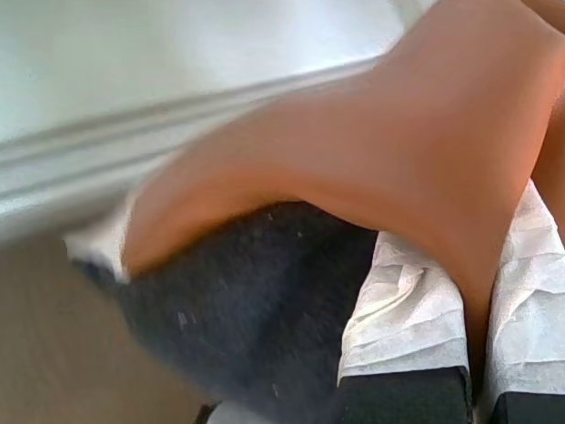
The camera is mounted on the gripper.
the point at (x=165, y=148) camera range = 35.4 in
the point at (x=57, y=407) depth estimate = 32.3 in
distance the point at (x=281, y=5) to the point at (x=110, y=203) = 17.9 in
the point at (x=317, y=14)–the point at (x=57, y=407) distance = 28.5 in
the point at (x=20, y=102) distance from lens = 34.4 in
real distance the point at (x=5, y=60) to the point at (x=165, y=148) = 9.3 in
the point at (x=110, y=203) z-depth = 33.4 in
depth reading for the point at (x=5, y=60) = 35.0 in
